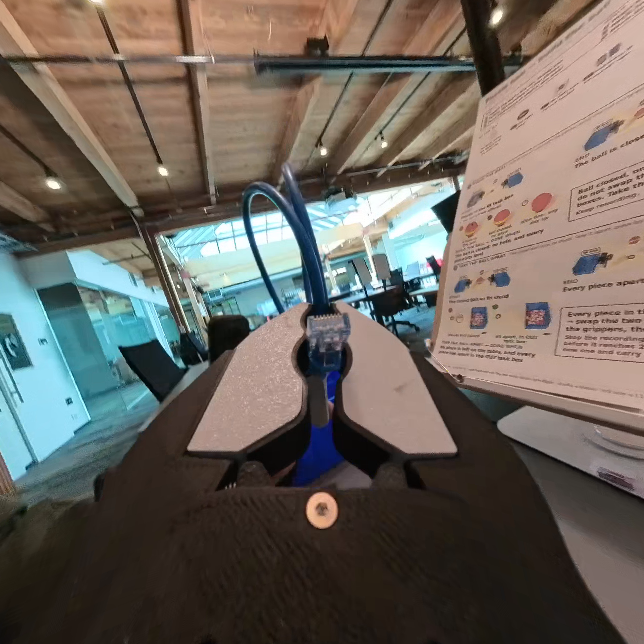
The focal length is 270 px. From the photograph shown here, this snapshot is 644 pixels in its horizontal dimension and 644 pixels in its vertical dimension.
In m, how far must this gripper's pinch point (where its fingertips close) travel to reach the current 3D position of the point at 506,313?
0.26

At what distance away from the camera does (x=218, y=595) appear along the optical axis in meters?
0.04

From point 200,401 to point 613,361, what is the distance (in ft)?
0.97

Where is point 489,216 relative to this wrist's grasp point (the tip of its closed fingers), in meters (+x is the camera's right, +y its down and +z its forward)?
(0.215, -0.129, 0.204)

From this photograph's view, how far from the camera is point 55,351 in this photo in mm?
4321

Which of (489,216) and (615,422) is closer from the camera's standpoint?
(615,422)

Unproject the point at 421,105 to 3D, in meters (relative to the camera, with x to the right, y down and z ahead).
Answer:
(1.635, -3.565, 4.442)

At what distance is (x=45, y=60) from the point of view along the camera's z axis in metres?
1.82

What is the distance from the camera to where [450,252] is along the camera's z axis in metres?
0.39

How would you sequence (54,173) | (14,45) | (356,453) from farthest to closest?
1. (54,173)
2. (14,45)
3. (356,453)

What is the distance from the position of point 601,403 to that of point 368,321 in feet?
0.75

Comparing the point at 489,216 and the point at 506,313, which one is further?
the point at 489,216

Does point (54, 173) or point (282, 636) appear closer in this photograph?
point (282, 636)

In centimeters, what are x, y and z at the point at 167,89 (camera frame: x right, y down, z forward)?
(-159.9, -241.7, 280.3)

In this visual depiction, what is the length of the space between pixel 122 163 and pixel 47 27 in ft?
5.80

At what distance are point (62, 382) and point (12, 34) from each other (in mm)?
4270

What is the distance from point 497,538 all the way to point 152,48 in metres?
3.70

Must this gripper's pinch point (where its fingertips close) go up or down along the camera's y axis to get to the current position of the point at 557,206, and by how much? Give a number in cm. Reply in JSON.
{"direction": "up", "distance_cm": 11.0}

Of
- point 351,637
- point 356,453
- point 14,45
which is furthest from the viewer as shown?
point 14,45

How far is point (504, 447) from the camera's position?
65 millimetres

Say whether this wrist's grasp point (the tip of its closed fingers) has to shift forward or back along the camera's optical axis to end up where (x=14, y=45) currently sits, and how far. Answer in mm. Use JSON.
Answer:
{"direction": "forward", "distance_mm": 1688}

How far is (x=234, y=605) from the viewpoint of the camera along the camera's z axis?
0.130ft

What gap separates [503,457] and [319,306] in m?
0.09

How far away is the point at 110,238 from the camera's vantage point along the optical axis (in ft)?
15.13

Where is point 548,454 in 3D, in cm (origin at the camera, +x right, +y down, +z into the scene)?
(25.6, 15.0, 30.5)

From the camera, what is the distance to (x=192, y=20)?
200.8 cm

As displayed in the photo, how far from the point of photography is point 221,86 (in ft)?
9.73
